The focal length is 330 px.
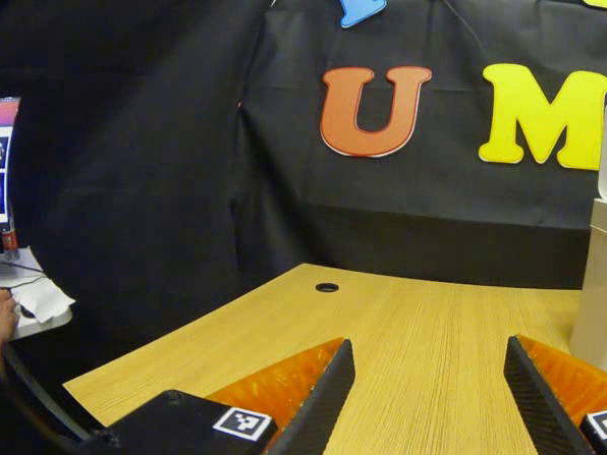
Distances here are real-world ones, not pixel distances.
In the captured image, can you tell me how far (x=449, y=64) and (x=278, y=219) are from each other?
0.658 m

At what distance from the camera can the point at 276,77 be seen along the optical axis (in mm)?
859

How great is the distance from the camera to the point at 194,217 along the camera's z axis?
2.862 feet

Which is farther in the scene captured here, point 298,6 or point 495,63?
point 298,6

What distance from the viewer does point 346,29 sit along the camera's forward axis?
784mm

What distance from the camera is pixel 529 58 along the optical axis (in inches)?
22.13

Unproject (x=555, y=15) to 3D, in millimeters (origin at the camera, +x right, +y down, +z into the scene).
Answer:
(598, -675, 499)

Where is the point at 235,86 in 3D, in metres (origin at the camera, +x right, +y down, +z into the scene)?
(-0.236, -0.450, 0.872)

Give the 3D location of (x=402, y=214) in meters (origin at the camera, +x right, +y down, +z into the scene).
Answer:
(0.236, -0.036, 0.749)

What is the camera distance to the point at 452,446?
0.219 meters

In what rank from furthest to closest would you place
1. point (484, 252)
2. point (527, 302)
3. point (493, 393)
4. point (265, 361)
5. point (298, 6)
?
point (298, 6) > point (484, 252) > point (527, 302) > point (265, 361) > point (493, 393)

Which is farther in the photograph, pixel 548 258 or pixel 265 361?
pixel 548 258

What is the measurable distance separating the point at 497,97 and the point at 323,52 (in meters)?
0.512

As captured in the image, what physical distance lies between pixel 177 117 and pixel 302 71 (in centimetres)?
37.6

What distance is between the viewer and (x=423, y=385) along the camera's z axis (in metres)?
0.326

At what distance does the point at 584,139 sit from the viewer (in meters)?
0.530

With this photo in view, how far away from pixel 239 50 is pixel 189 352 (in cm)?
88.0

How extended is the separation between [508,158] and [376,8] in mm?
634

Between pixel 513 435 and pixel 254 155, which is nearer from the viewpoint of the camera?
pixel 513 435

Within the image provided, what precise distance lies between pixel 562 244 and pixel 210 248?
3.055 ft

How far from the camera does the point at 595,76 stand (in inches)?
19.02

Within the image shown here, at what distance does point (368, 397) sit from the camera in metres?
0.316

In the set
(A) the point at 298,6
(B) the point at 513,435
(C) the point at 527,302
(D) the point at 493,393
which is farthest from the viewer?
(A) the point at 298,6
